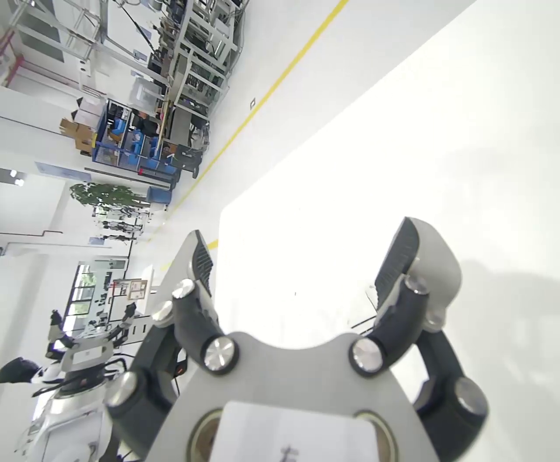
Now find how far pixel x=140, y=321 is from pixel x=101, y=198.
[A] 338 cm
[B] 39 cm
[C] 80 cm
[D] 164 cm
A
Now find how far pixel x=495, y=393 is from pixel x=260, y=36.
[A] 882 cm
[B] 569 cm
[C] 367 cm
C
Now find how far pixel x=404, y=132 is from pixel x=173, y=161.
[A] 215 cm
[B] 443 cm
B
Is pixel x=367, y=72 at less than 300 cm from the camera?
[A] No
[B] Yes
B
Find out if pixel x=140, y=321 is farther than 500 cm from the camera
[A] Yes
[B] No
B
